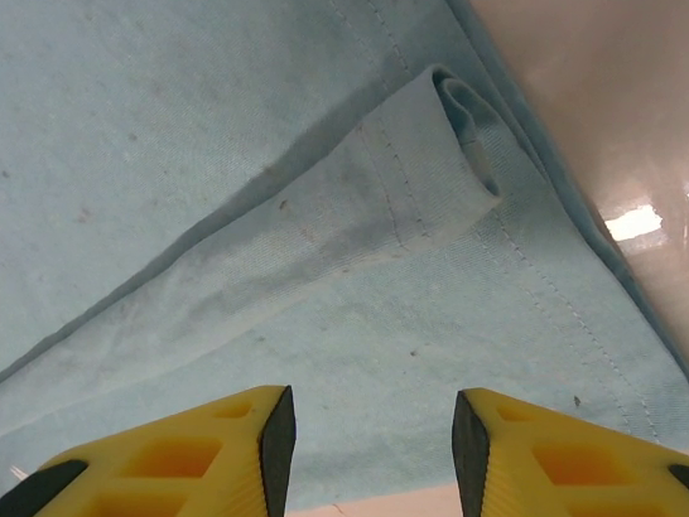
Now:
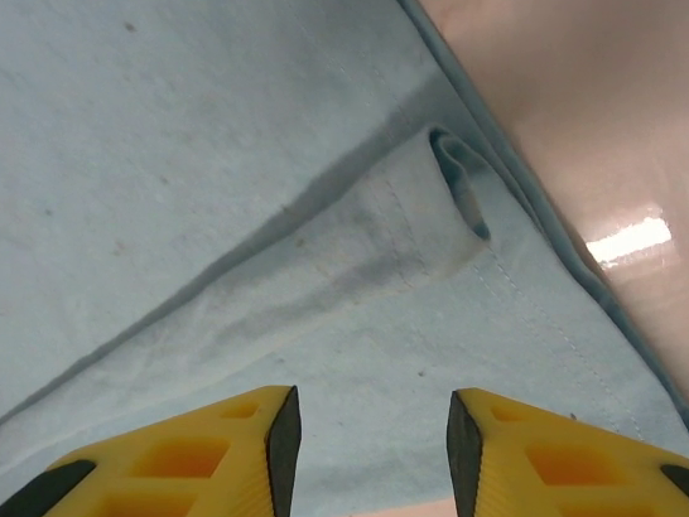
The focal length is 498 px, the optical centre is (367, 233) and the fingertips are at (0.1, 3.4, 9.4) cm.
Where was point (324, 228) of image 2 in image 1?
[310, 188]
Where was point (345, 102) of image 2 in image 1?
[336, 44]
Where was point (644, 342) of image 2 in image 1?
[658, 318]
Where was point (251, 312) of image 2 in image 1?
[228, 283]
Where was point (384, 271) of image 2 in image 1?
[377, 234]
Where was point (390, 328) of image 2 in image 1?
[380, 303]
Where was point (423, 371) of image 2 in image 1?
[415, 350]
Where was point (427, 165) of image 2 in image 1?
[430, 109]
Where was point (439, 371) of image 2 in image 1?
[433, 350]
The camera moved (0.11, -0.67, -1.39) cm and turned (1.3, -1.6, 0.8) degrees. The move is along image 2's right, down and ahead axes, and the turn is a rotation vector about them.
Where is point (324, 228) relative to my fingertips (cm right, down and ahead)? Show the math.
Same point in image 1: (310, 188)
Lens distortion: small
With the camera's turn undone = (310, 188) rotated by (-1.3, 1.6, -0.8) degrees = (324, 200)
Parallax in y = 200 − 228 = -28 px
Pixels from centre = 200 − 233 = -33 px
Depth = (focal length × move down − pixels from centre × move ahead) ÷ parallax = (498 × (-0.67) − (-33) × (-1.39)) ÷ (-28) = (-333.66 − 45.87) ÷ (-28) = -379.53 ÷ (-28) = 13.6 cm
Right of the camera = (x − centre x) × depth ÷ focal length = (324 − 367) × 13.6 ÷ 498 = -1.2 cm
Down from the camera = (y − centre y) × depth ÷ focal length = (228 − 233) × 13.6 ÷ 498 = -0.1 cm
Offset = (right, down, depth) − fingertips = (-1.2, -0.1, 13.6) − (0.1, 3.4, 9.4) = (-1.3, -3.5, 4.2) cm
Is that point where the fingertips would close? no
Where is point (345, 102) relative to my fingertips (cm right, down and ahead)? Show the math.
Same point in image 1: (336, 44)
Lens distortion: small
With the camera's turn undone = (336, 44) rotated by (-1.3, 1.6, -0.8) degrees = (348, 57)
Parallax in y = 57 − 102 = -45 px
Pixels from centre = 57 − 233 = -176 px
Depth = (focal length × move down − pixels from centre × move ahead) ÷ parallax = (498 × (-0.67) − (-176) × (-1.39)) ÷ (-45) = (-333.66 − 244.64) ÷ (-45) = -578.3 ÷ (-45) = 12.9 cm
Right of the camera = (x − centre x) × depth ÷ focal length = (345 − 367) × 12.9 ÷ 498 = -0.6 cm
Down from the camera = (y − centre y) × depth ÷ focal length = (102 − 233) × 12.9 ÷ 498 = -3.4 cm
Offset = (right, down, depth) − fingertips = (-0.6, -3.4, 12.9) − (0.1, 3.4, 9.4) = (-0.7, -6.8, 3.5) cm
Is that point where the fingertips would close? no
